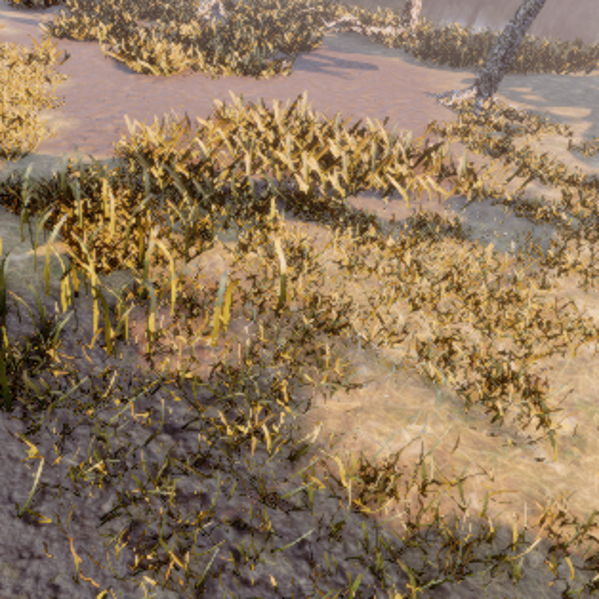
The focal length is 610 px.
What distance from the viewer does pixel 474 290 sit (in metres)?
9.66

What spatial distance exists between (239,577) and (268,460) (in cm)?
126

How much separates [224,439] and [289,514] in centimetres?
111

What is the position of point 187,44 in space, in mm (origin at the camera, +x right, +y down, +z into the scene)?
(-4630, -10101, 25353)

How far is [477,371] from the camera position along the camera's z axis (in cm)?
752

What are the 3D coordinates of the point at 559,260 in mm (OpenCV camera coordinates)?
(4303, -586, 10859)

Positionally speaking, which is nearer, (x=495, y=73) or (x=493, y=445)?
(x=493, y=445)

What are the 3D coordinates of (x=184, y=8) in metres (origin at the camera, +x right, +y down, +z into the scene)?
(-5.98, -14.43, 31.84)

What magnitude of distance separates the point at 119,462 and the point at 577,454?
458 cm

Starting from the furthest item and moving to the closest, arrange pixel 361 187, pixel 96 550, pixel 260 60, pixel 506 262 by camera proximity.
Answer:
pixel 260 60 → pixel 361 187 → pixel 506 262 → pixel 96 550

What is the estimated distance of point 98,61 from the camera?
69.8 feet

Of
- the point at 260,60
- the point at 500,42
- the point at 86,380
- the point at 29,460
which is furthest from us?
the point at 260,60

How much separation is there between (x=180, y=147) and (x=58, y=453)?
10107mm

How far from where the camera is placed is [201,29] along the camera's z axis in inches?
1178

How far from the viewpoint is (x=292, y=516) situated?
5.02 metres

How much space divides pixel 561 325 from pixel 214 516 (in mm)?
6026

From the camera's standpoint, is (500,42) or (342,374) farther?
(500,42)

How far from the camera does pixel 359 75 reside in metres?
26.1

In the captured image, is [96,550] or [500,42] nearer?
[96,550]

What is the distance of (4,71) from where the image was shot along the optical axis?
18.0 m

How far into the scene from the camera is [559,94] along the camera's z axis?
84.7 ft

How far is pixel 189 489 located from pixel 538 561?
2.95 metres

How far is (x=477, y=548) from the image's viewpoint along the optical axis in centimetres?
506
